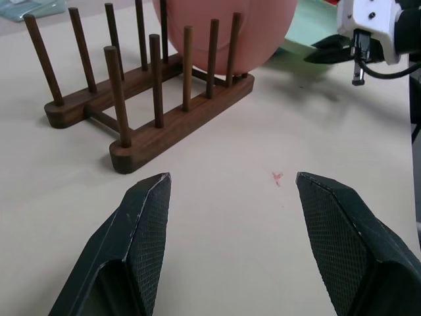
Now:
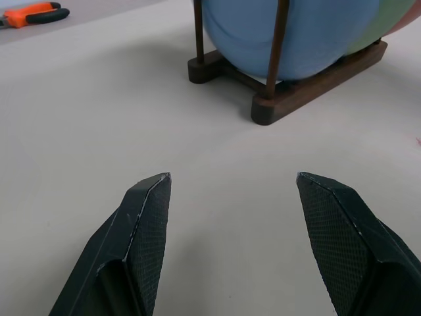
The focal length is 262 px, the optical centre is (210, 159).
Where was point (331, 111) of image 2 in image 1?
[203, 148]
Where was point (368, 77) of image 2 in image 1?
[240, 108]
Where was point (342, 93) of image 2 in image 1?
[215, 127]
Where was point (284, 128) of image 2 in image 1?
[153, 172]
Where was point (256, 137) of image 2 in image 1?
[121, 187]
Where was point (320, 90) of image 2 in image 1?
[193, 126]
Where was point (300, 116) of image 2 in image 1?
[172, 156]
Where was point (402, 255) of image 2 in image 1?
on the gripper
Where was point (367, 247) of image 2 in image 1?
on the gripper
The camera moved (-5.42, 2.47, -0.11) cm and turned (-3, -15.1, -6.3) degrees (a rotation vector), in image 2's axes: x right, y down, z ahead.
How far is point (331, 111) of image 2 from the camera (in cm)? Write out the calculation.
In image 1: (203, 148)
Lens distortion: small
Corrected for the turn = (203, 148) rotated by (3, 15.1, 6.3) degrees = (275, 137)
Disparity in x = 275 − 331 = -56 px
Pixels from centre = 275 − 210 = 65 px
Depth = (focal length × move right − pixels from centre × move ahead) ÷ disparity = (262 × (-5.42) − 65 × (-0.11)) ÷ (-56) = (-1420.04 − (-7.15)) ÷ (-56) = -1412.89 ÷ (-56) = 25.2 cm
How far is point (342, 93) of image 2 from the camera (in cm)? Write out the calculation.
In image 1: (215, 127)
Lens distortion: small
Corrected for the turn = (215, 127) rotated by (3, 15.1, 6.3) degrees = (291, 116)
Disparity in x = 291 − 342 = -51 px
Pixels from centre = 291 − 210 = 81 px
Depth = (focal length × move right − pixels from centre × move ahead) ÷ disparity = (262 × (-5.42) − 81 × (-0.11)) ÷ (-51) = (-1420.04 − (-8.91)) ÷ (-51) = -1411.13 ÷ (-51) = 27.7 cm
